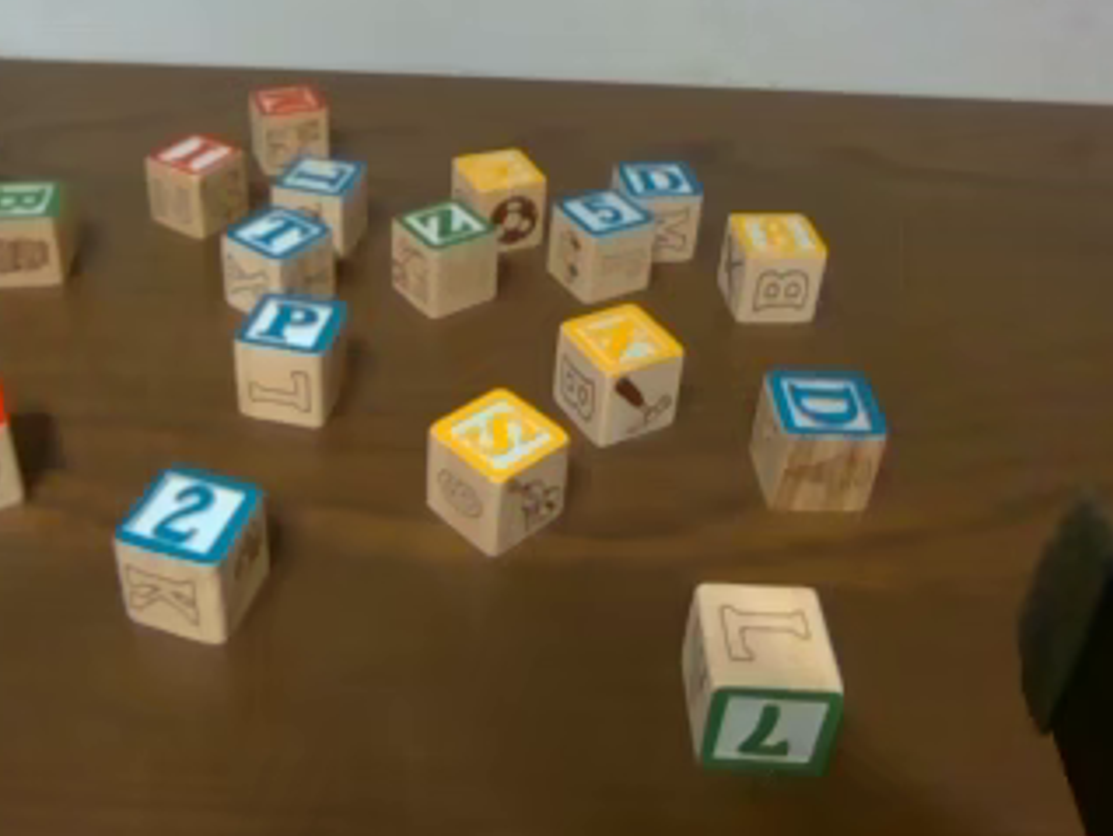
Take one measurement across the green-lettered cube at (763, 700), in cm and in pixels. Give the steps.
Actual span ≈ 4.2 cm
Edge pixels: (763, 585), (763, 771)
Span in the image = 771 − 585 = 186 px
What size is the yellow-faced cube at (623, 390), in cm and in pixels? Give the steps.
Actual span ≈ 3.9 cm
Edge pixels: (603, 313), (636, 435)
Span in the image = √((636 − 603)² + (435 − 313)²) = 126 px
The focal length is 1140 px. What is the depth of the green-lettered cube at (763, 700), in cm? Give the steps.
Depth = focal length × actual span ÷ span in the image = 1140 × 4.2 ÷ 186 = 25.7 cm
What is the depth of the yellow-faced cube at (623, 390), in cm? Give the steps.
Depth = focal length × actual span ÷ span in the image = 1140 × 3.9 ÷ 126 = 35.3 cm
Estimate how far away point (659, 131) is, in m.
0.560
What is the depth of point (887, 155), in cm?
53.9
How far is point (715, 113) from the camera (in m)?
0.577
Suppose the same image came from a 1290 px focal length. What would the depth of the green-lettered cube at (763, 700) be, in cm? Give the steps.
Depth = focal length × actual span ÷ span in the image = 1290 × 4.2 ÷ 186 = 29.1 cm
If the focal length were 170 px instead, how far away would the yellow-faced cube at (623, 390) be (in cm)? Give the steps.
Depth = focal length × actual span ÷ span in the image = 170 × 3.9 ÷ 126 = 5.3 cm
